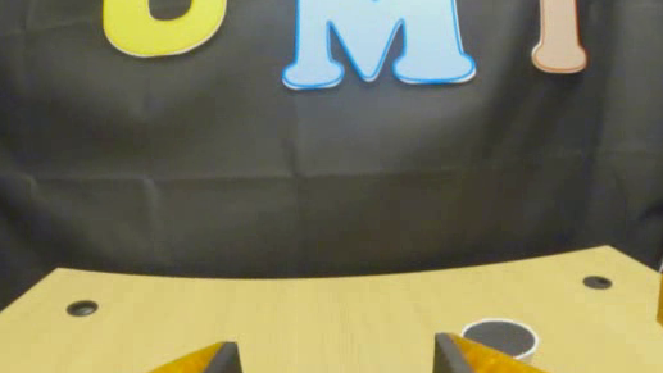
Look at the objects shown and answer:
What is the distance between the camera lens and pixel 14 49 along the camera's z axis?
63.2 cm

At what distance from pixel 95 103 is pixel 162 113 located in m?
0.15

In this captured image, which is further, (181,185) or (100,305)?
(181,185)

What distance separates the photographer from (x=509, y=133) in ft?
2.36

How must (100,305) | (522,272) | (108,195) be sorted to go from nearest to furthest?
(100,305) < (522,272) < (108,195)

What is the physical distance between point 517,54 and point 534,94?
93 mm

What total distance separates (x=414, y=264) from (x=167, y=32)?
67.2cm

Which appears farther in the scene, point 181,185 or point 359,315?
point 181,185

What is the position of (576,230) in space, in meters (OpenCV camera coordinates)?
(0.531, 0.117, 0.778)

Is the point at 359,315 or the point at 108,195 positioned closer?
the point at 359,315

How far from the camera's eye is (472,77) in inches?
27.12

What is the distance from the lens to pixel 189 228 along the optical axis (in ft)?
2.36

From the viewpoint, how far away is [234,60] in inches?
26.18

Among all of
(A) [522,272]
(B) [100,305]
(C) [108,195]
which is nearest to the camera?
(B) [100,305]

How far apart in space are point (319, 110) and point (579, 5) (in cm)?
59.9

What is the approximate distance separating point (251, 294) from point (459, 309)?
274 millimetres

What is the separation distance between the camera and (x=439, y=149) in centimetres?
72.0

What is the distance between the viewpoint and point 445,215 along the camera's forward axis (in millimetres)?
743

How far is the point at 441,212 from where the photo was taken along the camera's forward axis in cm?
74.2

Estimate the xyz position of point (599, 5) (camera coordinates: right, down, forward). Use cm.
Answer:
(57.6, -42.9, 66.0)

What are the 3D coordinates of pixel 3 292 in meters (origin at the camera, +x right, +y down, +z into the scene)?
(-0.819, 0.321, 0.751)

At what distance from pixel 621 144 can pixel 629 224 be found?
205 millimetres

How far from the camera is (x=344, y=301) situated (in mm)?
520
